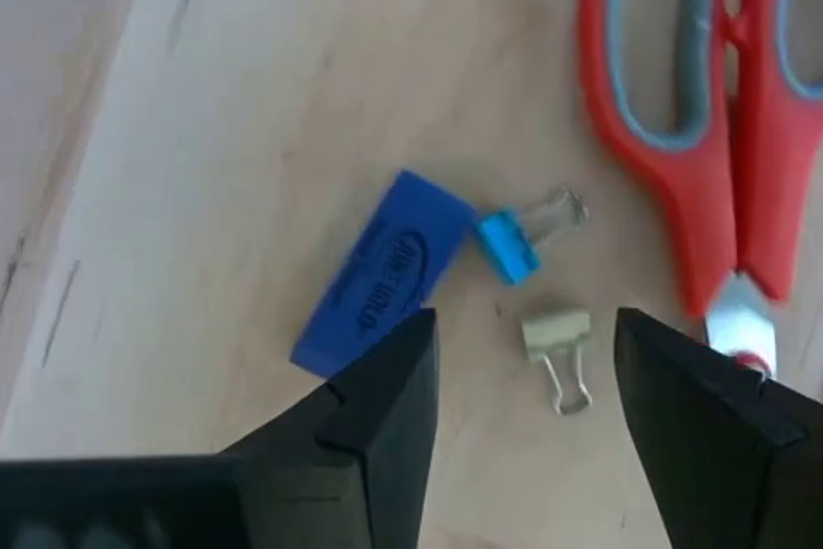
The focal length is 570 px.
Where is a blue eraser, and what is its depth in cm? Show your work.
Position in the image: (422, 222)
Opposite edges: (323, 376), (442, 190)
Span in the image = √((442 − 323)² + (376 − 190)²) = 221 px
Physical span ≈ 4.6 cm
Depth = focal length × physical span ÷ span in the image = 570 × 4.6 ÷ 221 = 11.9 cm
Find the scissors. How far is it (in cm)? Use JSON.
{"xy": [723, 167], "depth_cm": 11.8}
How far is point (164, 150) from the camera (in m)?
0.121
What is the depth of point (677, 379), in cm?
8.2
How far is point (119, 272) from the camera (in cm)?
12.1
